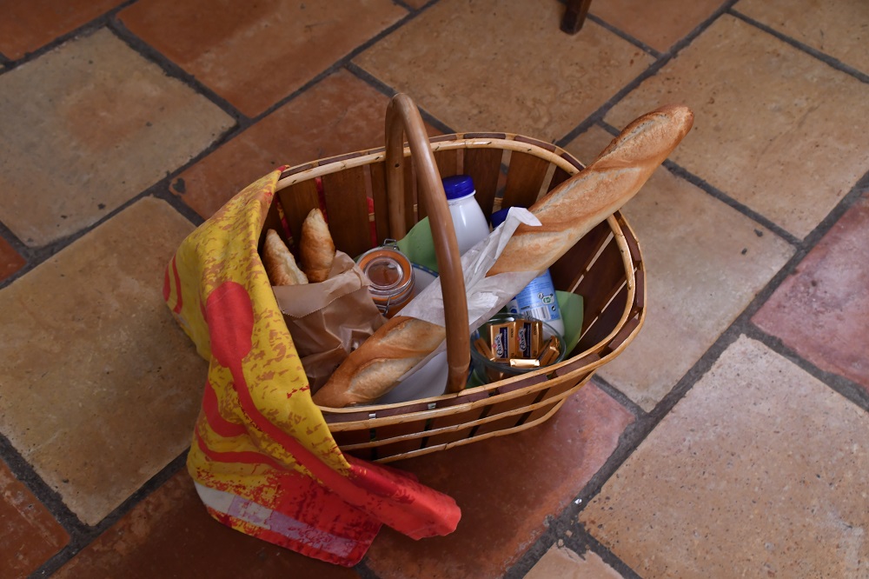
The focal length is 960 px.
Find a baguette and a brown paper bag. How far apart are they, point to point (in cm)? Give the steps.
Baguette: at (520, 249), depth: about 103.2 cm
Brown paper bag: at (329, 317), depth: about 104.5 cm
Difference in the image plane: about 22.0 cm
Depth difference = 104.5 - 103.2 = 1.3 cm
Total distance = sqrt(difference in the image plane^2 + depth difference^2) = sqrt(22.0^2 + 1.3^2) = 22.0 cm
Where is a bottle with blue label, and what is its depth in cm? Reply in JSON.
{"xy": [534, 293], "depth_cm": 111.9}
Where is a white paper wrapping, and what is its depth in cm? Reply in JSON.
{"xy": [475, 285], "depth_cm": 103.5}
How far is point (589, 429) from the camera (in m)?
1.228
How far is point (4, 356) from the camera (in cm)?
123.2
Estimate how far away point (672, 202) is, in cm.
143.5
